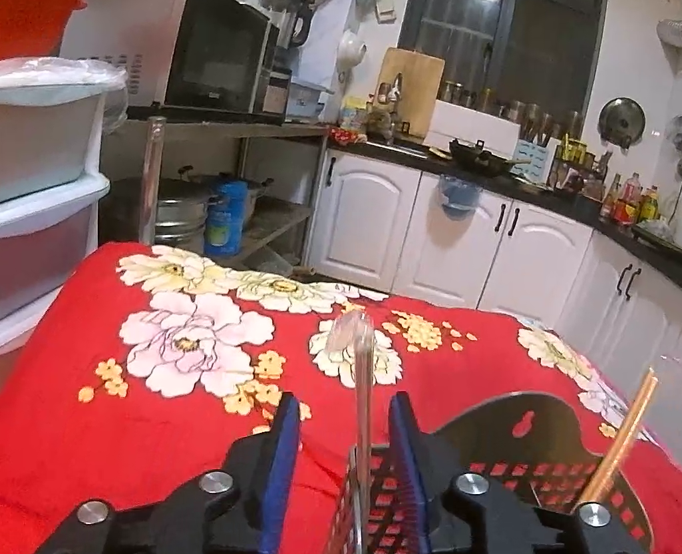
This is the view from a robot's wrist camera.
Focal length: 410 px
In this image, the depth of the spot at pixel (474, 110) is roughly 6.7ft.
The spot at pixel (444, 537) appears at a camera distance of 0.2ft.
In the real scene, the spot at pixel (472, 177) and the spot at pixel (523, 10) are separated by 4.2ft, point to point.
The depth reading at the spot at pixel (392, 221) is 5.7ft.
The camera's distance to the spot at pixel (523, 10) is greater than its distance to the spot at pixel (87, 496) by 5.4ft.
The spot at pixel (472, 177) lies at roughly 5.3ft from the camera.
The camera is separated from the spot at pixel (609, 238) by 4.6ft.
